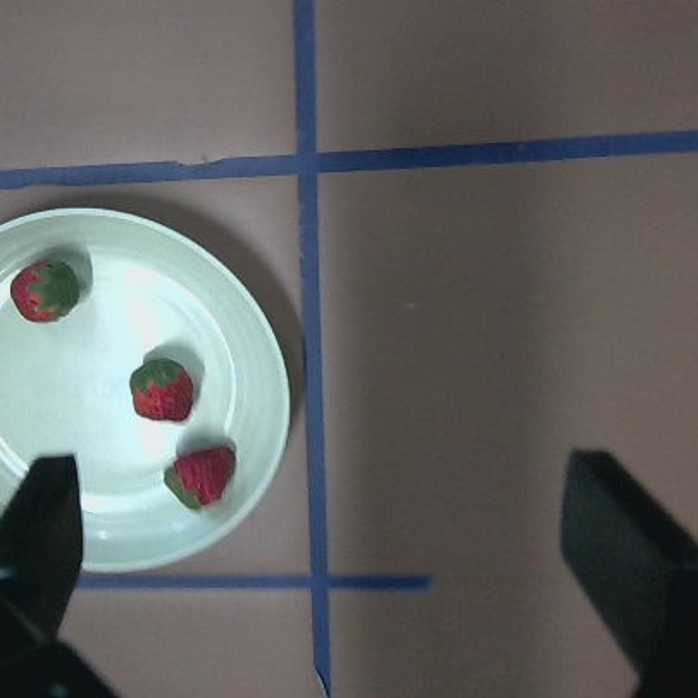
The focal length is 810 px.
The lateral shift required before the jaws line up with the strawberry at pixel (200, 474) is 47 millimetres left.
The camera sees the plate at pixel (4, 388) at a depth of 427 millimetres.
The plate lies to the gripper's left.
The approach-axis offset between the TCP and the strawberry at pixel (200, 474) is 226 millimetres.
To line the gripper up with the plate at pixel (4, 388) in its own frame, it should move 154 millimetres left and 73 millimetres down.
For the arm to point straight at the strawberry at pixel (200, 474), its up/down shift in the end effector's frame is 107 millimetres down.
